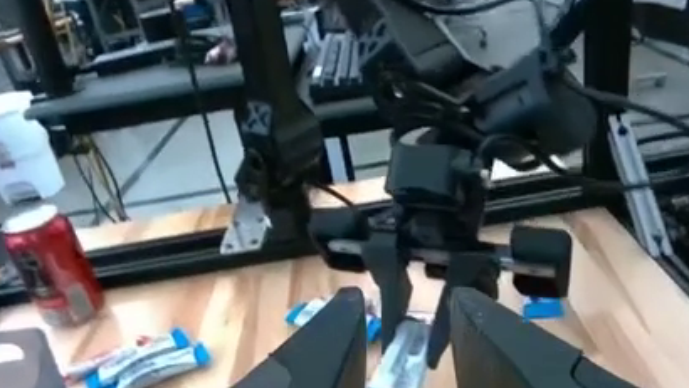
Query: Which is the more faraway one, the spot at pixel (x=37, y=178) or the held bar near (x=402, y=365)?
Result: spot at pixel (x=37, y=178)
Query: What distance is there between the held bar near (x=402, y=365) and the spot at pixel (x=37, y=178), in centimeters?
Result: 361.6
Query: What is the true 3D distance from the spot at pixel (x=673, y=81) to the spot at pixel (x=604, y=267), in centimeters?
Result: 316.1
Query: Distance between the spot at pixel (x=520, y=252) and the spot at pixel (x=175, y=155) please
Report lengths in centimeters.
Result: 354.9
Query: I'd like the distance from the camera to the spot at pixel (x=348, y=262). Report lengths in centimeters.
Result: 44.1
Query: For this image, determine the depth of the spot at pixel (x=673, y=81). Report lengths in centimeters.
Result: 310.8
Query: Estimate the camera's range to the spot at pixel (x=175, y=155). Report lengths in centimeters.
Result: 366.4
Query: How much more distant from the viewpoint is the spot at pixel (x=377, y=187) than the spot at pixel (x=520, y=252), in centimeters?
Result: 39.9
